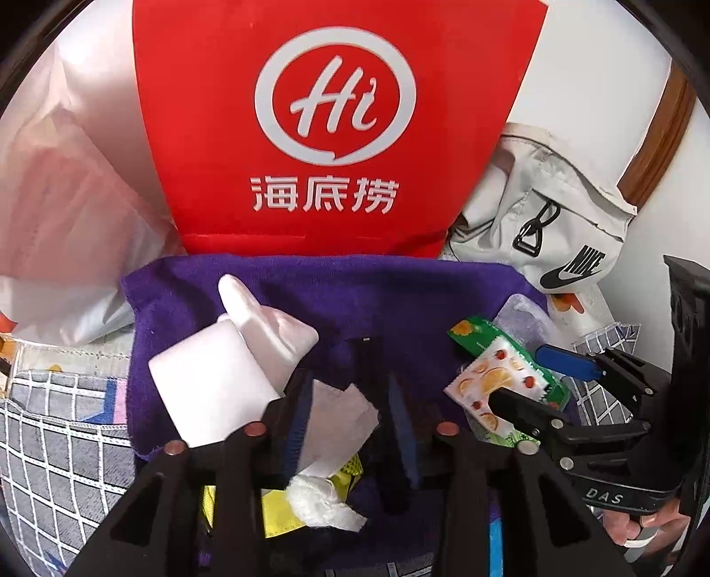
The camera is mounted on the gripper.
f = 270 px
closest to lens, pixel 529,330 or pixel 275,320: Pixel 275,320
pixel 350,140 depth from viewpoint: 135 millimeters
range to pixel 402,247: 221 millimeters
est. distance pixel 305,239 to pixel 350,140: 85 millimeters
3D dist pixel 199,261 to pixel 529,330: 282 millimeters
camera range to pixel 305,239: 198 millimeters
